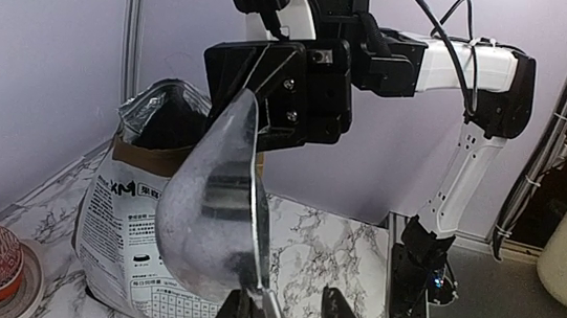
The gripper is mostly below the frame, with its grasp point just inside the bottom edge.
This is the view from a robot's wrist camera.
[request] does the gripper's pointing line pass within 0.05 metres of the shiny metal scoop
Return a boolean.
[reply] true
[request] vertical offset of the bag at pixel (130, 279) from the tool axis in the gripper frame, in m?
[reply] down: 0.22 metres
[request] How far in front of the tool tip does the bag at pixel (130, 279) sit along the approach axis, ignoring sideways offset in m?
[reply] about 0.17 metres
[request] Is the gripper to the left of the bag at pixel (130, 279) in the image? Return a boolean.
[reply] false
